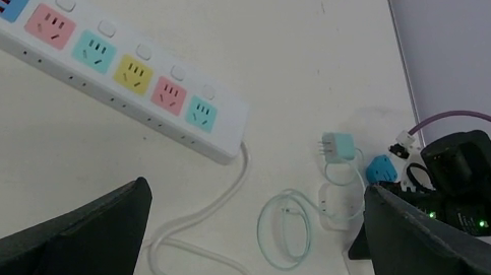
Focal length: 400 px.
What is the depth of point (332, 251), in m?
0.577
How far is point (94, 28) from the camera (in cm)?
38.3
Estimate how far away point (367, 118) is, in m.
0.716
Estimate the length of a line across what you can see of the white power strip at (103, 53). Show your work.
True span ~ 8.1 cm
Opposite edges: (83, 92), (120, 22)
Span in pixels = sqrt((120 - 83)**2 + (92 - 22)**2) = 79 px
